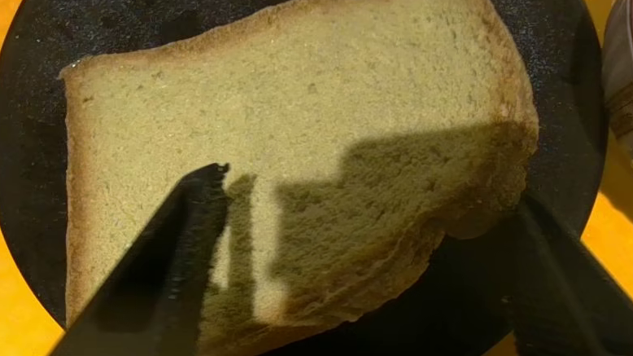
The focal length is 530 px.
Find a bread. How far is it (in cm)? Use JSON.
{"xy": [357, 98], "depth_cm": 12.5}
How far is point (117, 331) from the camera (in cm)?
7.9
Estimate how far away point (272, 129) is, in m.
0.132
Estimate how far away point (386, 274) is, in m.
0.123
